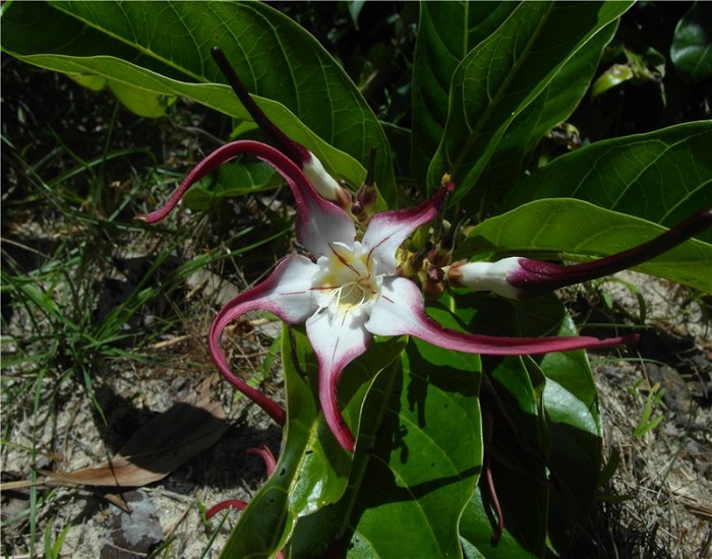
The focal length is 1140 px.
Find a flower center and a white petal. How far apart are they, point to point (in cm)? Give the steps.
Flower center: pixel (346, 280), depth ≈ 42.5 cm
White petal: pixel (334, 361), depth ≈ 38.8 cm
Difference across the image ≈ 2.8 cm
Depth difference = 42.5 - 38.8 = 3.7 cm
Straight-line distance = sqrt(difference across the image^2 + depth difference^2) = sqrt(2.8^2 + 3.7^2) = 4.6 cm
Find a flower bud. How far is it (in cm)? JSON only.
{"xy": [486, 276], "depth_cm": 40.4}
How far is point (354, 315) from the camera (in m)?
0.408
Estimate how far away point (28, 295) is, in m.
0.563
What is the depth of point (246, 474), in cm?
53.5
